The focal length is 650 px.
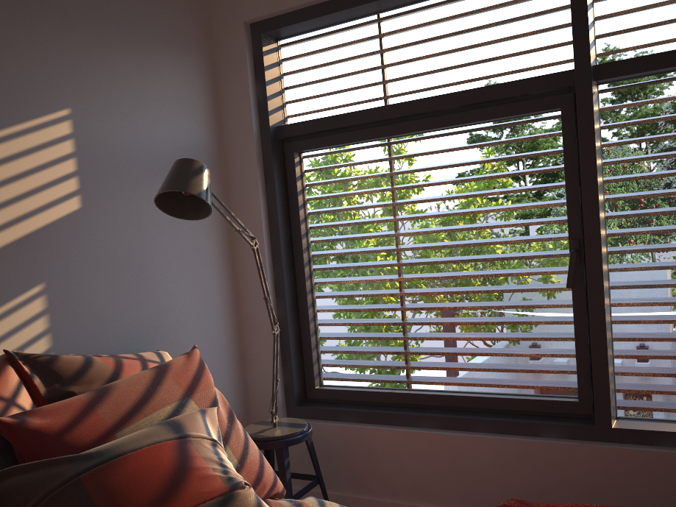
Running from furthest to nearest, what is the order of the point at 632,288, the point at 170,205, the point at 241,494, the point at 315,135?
the point at 315,135, the point at 632,288, the point at 170,205, the point at 241,494

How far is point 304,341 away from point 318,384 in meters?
0.23

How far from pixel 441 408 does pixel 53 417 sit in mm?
1720

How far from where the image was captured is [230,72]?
3.21 metres

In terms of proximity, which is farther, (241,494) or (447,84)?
(447,84)

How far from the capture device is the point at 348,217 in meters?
3.14

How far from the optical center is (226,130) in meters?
3.25

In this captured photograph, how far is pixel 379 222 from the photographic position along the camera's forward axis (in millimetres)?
3056

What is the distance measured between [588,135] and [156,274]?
72.6 inches

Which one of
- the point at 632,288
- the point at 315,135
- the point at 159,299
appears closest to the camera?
the point at 632,288

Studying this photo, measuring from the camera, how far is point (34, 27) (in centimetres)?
240

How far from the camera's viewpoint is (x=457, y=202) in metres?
2.86

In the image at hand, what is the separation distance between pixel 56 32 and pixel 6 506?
1722 millimetres

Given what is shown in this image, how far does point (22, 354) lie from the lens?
2.07 meters

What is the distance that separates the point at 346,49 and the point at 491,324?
56.3 inches

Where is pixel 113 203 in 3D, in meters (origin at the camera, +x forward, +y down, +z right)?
(2.65, -0.20, -0.90)

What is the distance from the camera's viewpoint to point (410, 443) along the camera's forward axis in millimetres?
2857

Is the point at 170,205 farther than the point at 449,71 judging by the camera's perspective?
No

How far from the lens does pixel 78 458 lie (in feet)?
5.28

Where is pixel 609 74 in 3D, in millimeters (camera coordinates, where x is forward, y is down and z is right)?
(2460, -670, 1020)

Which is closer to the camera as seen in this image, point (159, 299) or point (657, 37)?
point (657, 37)

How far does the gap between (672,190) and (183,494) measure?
6.65ft

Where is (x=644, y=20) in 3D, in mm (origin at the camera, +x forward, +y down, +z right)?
(2449, -869, 1141)
